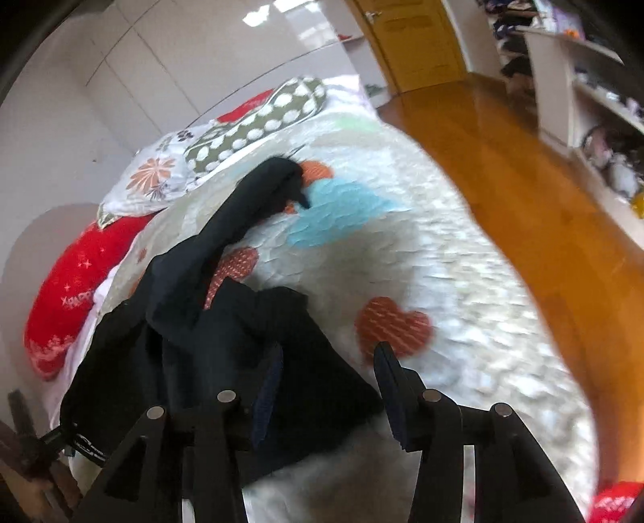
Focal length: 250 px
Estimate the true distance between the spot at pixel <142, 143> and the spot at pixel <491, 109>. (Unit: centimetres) Approximately 298.2 cm.
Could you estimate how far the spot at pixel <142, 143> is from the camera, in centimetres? Looks like 161.8 cm.
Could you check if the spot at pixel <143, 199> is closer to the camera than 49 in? Yes.
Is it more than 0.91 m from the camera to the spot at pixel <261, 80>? Yes.
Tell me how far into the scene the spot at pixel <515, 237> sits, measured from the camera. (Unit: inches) Roughly 25.1 in from the viewpoint.
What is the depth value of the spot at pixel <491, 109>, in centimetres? Estimated at 112.9 cm.
